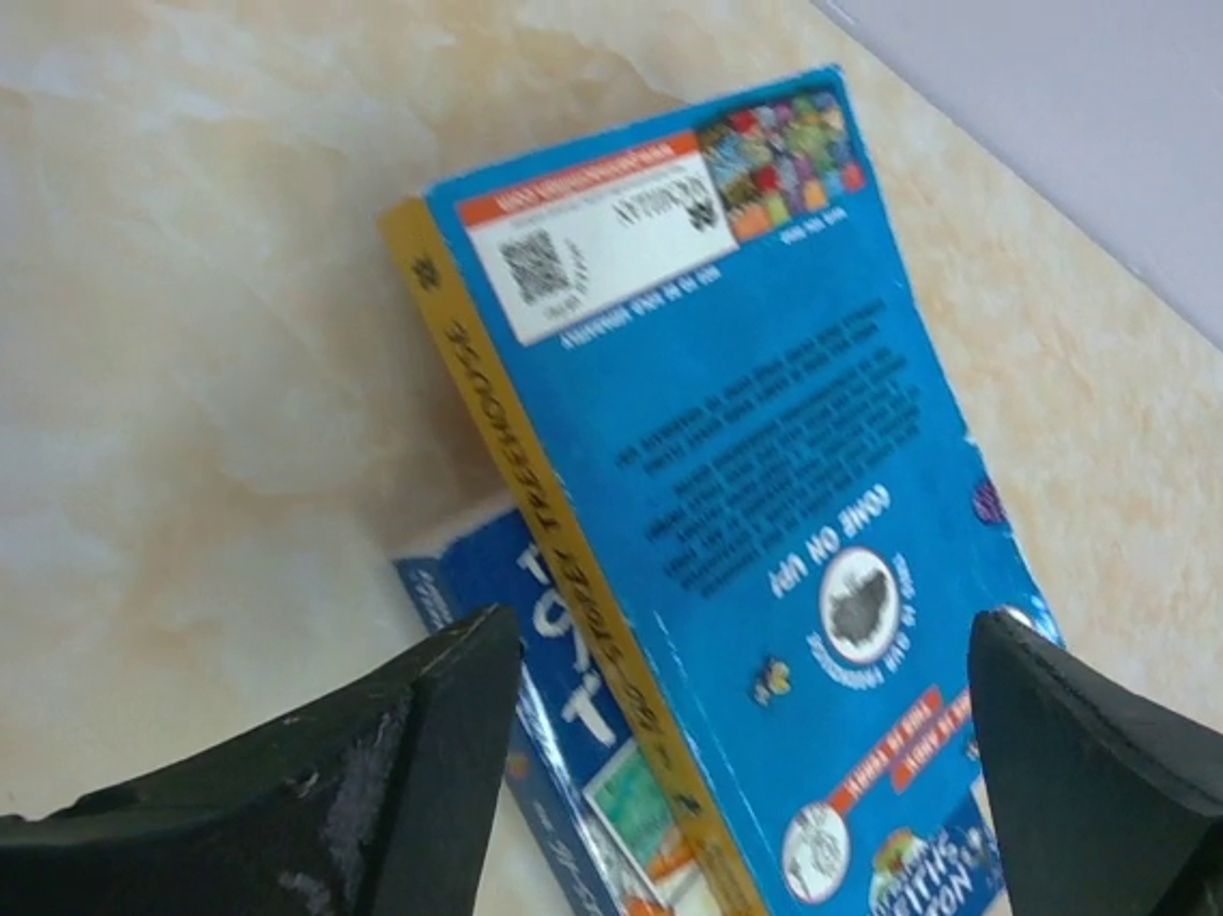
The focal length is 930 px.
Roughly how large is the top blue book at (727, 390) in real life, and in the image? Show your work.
True span ~ 19.4 cm
Endpoints: (602, 135), (939, 822)
Span in the image = sqrt((939 - 602)**2 + (822 - 135)**2) = 765 px
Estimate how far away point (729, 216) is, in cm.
21.8
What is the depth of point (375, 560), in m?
0.202
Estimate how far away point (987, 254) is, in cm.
39.9
